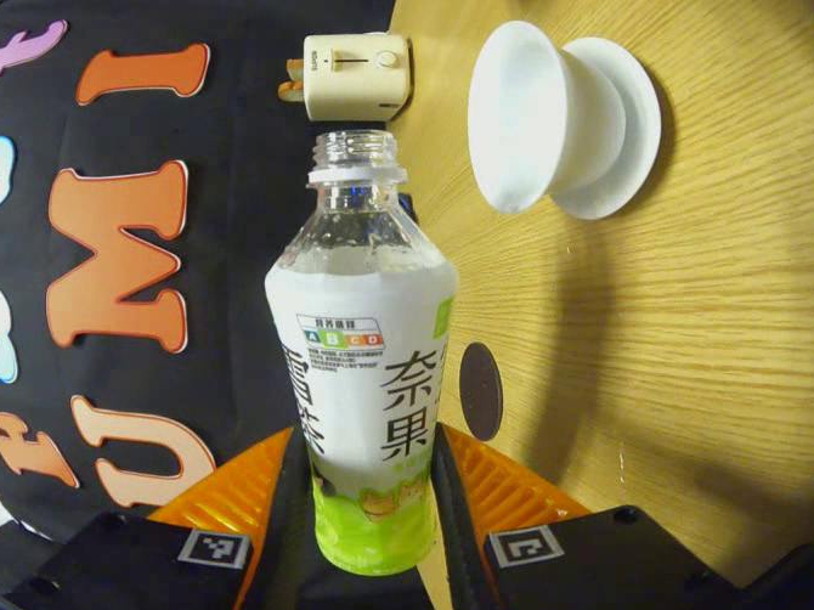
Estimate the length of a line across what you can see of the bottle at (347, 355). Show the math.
True span ≈ 4.4 cm
Endpoints: (288, 367), (446, 335)
Apparent span = √((446 − 288)² + (367 − 335)²) = 161 px
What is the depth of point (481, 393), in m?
0.292
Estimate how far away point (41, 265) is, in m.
0.569
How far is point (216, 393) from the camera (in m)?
0.600
